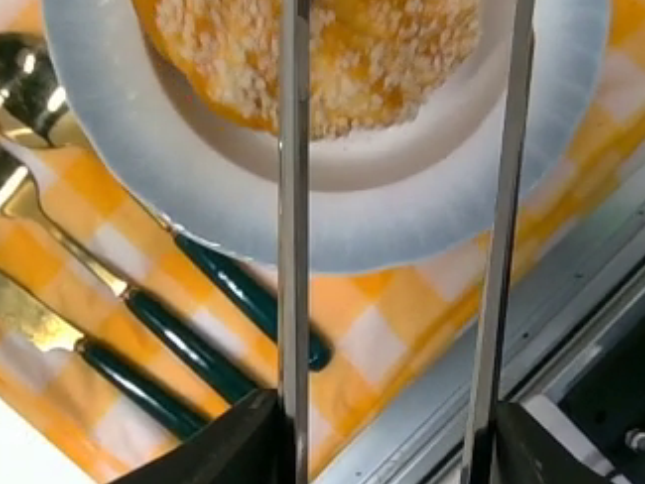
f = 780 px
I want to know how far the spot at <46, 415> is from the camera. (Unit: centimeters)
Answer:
33.3 cm.
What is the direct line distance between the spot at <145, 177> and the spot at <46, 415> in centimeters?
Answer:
11.3 cm.
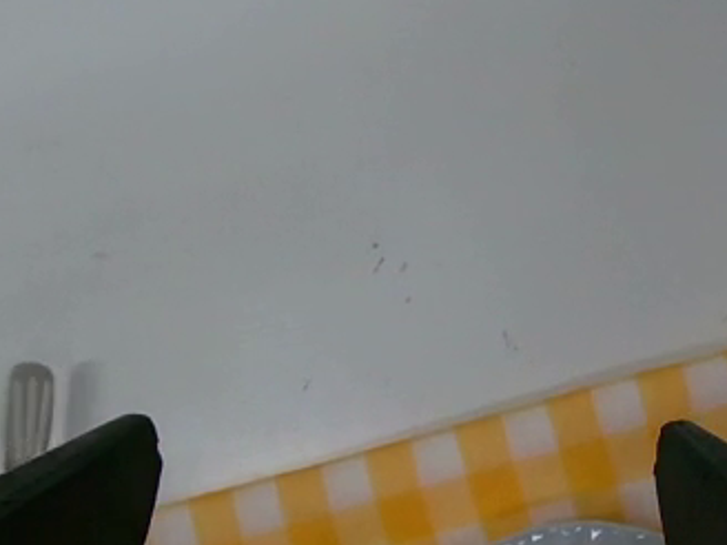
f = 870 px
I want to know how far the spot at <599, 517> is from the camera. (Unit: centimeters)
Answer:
43.4 cm.
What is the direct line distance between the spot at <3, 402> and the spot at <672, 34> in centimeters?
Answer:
44.6 cm.
